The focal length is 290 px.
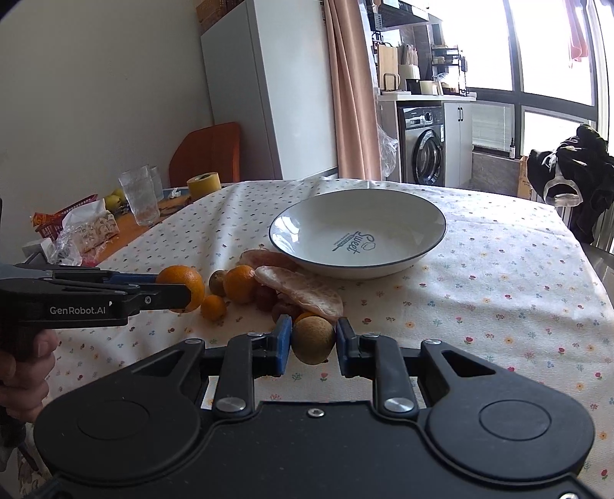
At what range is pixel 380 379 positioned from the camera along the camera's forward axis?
0.223ft

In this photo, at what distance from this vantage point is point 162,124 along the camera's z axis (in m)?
1.179

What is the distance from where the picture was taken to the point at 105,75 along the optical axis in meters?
0.870

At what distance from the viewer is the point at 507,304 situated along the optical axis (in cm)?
21.8

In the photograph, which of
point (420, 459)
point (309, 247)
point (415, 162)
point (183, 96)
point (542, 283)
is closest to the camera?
point (420, 459)

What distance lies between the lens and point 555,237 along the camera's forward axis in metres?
0.297

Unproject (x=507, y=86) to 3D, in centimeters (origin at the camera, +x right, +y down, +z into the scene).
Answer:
(177.0, -153.4, 185.0)

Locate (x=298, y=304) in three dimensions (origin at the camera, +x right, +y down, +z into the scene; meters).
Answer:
(-0.014, 0.043, 0.235)

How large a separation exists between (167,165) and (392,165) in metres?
1.230

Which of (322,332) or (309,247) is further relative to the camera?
(309,247)

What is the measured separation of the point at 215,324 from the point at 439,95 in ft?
7.092

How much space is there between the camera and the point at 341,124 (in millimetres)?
1221

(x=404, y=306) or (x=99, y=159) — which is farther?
(x=99, y=159)

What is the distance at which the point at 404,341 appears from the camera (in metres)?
0.213

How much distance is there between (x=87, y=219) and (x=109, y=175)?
0.805 meters

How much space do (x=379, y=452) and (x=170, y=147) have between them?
1539mm

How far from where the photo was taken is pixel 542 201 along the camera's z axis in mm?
891

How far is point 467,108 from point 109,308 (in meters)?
2.790

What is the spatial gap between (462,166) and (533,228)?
230.9 centimetres

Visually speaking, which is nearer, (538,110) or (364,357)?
(364,357)

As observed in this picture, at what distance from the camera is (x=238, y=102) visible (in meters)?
1.118

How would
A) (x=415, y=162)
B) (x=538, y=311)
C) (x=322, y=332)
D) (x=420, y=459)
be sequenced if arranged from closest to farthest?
(x=420, y=459), (x=322, y=332), (x=538, y=311), (x=415, y=162)

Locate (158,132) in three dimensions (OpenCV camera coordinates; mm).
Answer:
(-785, -606, 1180)
